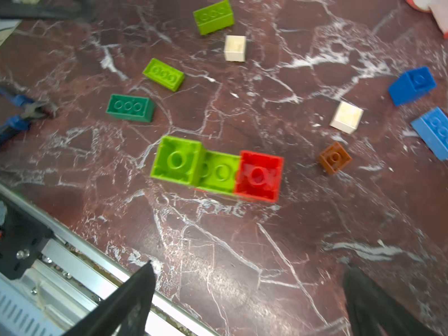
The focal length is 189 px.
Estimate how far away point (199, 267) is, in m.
0.264
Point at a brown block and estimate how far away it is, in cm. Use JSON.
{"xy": [334, 157], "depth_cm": 27.2}
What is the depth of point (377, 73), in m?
0.318
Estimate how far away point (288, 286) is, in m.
0.254
